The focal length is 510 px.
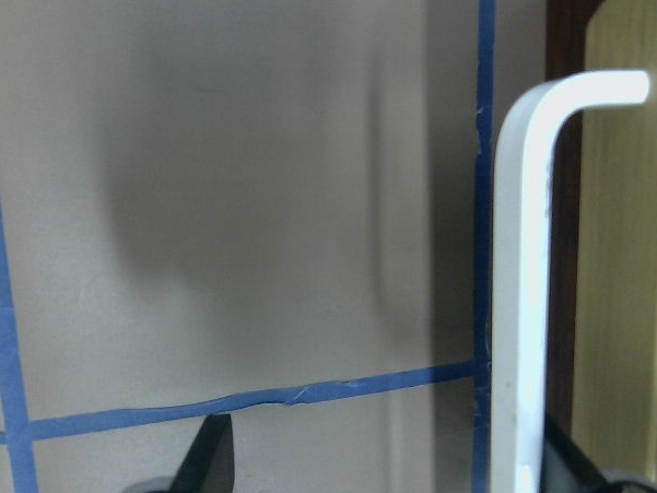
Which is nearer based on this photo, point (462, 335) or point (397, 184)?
point (397, 184)

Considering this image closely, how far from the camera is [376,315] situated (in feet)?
0.907

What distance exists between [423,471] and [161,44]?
0.269 m

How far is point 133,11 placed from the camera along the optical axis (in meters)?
0.224

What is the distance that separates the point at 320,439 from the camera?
27.8cm

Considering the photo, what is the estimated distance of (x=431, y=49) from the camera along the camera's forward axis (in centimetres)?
26.3

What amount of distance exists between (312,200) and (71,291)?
0.396ft

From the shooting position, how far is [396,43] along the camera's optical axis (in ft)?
0.844

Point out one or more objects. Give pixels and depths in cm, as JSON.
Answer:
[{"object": "handle", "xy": [520, 310], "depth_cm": 13.0}]

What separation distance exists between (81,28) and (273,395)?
7.69 inches

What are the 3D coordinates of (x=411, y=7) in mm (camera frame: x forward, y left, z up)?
(257, -42, 122)

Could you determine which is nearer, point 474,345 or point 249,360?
point 249,360

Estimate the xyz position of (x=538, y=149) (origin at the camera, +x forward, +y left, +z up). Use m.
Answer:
(0.129, -0.053, 0.025)

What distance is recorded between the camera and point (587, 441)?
165 mm

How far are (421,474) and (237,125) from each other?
224 mm

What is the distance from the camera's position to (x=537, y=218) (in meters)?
0.129

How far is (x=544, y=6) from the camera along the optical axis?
27.6 cm

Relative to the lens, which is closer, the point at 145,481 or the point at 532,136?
the point at 532,136
